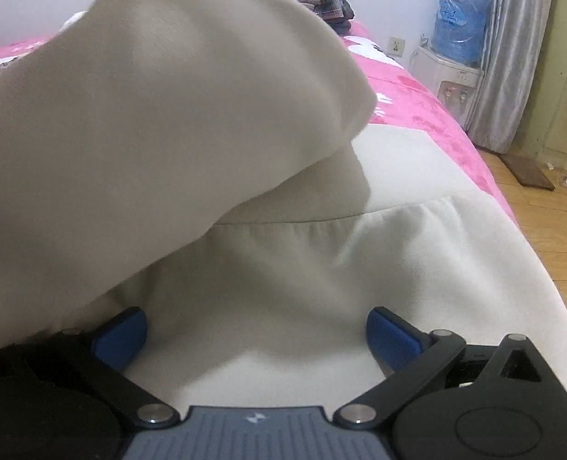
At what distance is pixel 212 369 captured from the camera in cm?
12.7

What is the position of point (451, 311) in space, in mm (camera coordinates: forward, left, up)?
(141, -77, -36)

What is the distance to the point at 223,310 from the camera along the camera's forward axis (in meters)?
0.14

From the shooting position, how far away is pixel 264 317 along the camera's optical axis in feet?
0.47

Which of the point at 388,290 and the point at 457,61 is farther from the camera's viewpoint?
the point at 457,61

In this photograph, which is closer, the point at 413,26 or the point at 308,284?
the point at 308,284

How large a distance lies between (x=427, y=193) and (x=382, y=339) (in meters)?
0.09

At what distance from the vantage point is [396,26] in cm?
136.2

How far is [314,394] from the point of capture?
12.3 cm

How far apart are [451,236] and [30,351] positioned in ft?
0.58

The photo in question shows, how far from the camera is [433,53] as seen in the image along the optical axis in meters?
1.33

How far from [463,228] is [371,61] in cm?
41.4

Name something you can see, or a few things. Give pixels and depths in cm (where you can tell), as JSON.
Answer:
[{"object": "blue water bottle", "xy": [462, 21]}, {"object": "bed", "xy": [425, 100], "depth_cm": 37.7}]

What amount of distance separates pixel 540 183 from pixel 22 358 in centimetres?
174.1

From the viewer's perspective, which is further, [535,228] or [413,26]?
[413,26]

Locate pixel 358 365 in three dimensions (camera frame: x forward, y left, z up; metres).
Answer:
(0.133, -0.032, -0.056)

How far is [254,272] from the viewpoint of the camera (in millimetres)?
151

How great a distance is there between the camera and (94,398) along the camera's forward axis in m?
0.05
